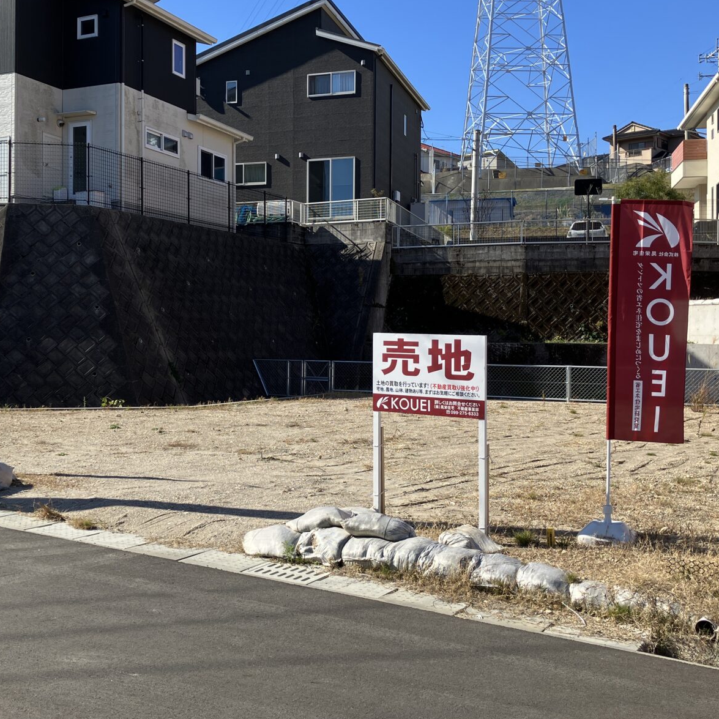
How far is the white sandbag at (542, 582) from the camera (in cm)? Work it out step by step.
Opposite edges: (516, 574), (568, 583)
Real span ≈ 35.8 cm
Span in the image = √((568 - 516)² + (583 - 574)²) = 53 px
Focal length ≈ 840 px
Distance from the camera = focal length × real span / span in the image = 840 × 35.8 / 53 = 567.4 cm
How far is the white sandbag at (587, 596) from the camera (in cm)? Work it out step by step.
Opposite edges: (569, 595), (609, 595)
Real span ≈ 26.4 cm
Span in the image = 609 - 569 = 40 px
Distance from the camera = focal length × real span / span in the image = 840 × 26.4 / 40 = 554.4 cm
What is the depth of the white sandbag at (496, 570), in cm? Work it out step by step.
Opposite edges: (471, 572), (517, 572)
Real span ≈ 32.5 cm
Span in the image = 517 - 471 = 46 px
Distance from the camera = focal length × real span / span in the image = 840 × 32.5 / 46 = 593.5 cm
